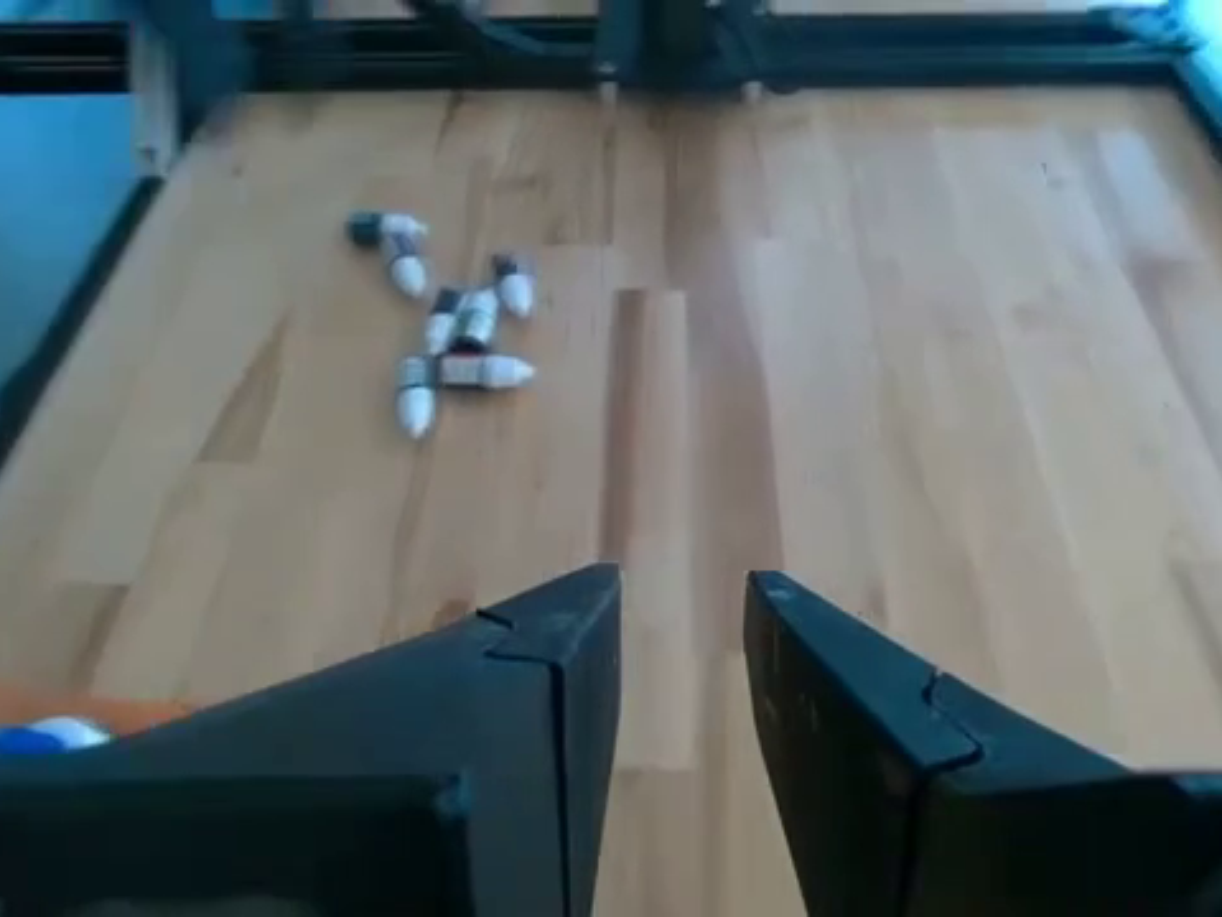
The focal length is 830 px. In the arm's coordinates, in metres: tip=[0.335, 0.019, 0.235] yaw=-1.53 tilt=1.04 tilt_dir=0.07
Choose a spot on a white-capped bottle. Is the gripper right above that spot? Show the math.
White-capped bottle: pixel (515, 284)
Going straight down, the gripper lands: below the image
Gap right in the image ≈ -0.080 m
Gap up in the image ≈ 0.323 m
Image right, in the arm's axes = (cos(yaw), sin(yaw)) = (cos(-1.53), sin(-1.53)) = (0.041, -0.999)
Image up, in the arm's axes = (-sin(yaw), cos(yaw)) = (0.999, 0.041)
Move = gap right × image right + gap up × image up = -0.080 × (0.041, -0.999) + 0.323 × (0.999, 0.041) = (0.319, 0.093) m
Target = tip + move = (0.335, 0.019) + (0.319, 0.093) = (0.654, 0.112) m
Length of the move = √(0.319² + 0.093²) = 0.332 m
Lined up (within 0.02 m)? 0.332 ≥ 0.02, so no
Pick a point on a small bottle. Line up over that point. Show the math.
Small bottle: pixel (472, 370)
Going straight down, the gripper lands: below the image
Gap right in the image ≈ -0.098 m
Gap up in the image ≈ 0.256 m
Image right, in the arm's axes = (cos(yaw), sin(yaw)) = (cos(-1.53), sin(-1.53)) = (0.041, -0.999)
Image up, in the arm's axes = (-sin(yaw), cos(yaw)) = (0.999, 0.041)
Move = gap right × image right + gap up × image up = -0.098 × (0.041, -0.999) + 0.256 × (0.999, 0.041) = (0.252, 0.108) m
Target = tip + move = (0.335, 0.019) + (0.252, 0.108) = (0.587, 0.127) m
Length of the move = √(0.252² + 0.108²) = 0.274 m
Lined up already (within 0.02 m)? 0.274 ≥ 0.02, so no
